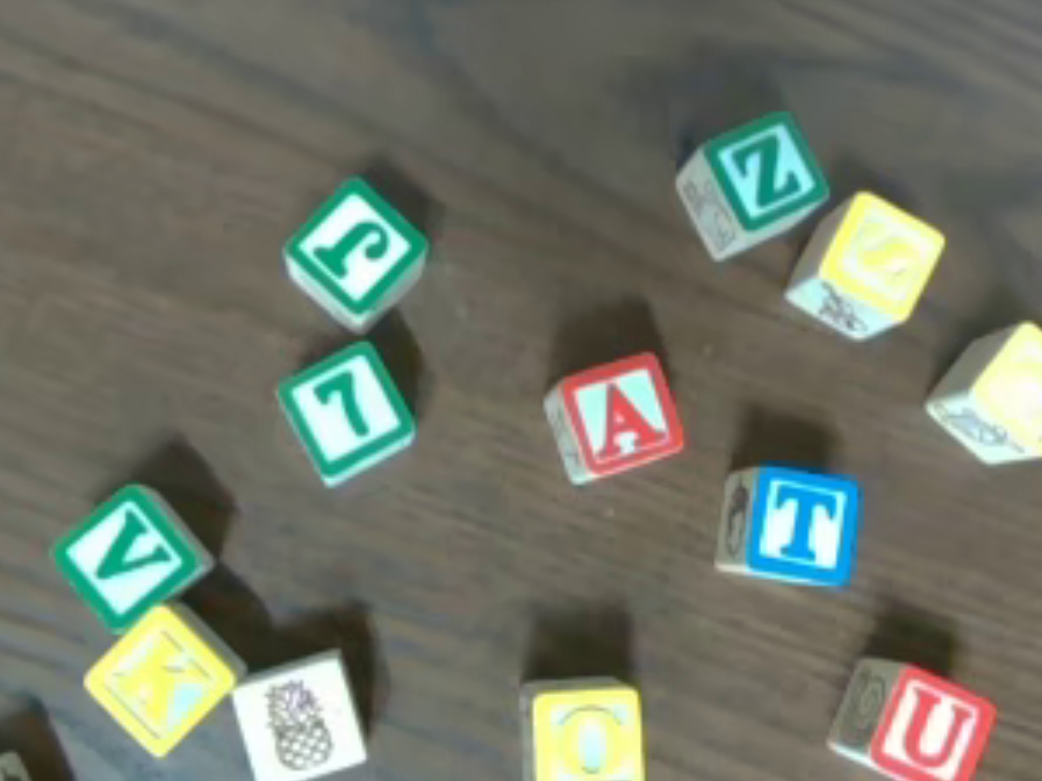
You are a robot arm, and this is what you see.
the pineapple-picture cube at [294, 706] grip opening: 3 centimetres.
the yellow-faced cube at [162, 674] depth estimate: 30 centimetres.
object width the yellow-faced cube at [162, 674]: 3 centimetres.
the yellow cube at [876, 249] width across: 3 centimetres.
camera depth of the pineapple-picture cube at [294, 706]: 31 centimetres.
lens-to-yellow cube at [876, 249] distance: 33 centimetres.
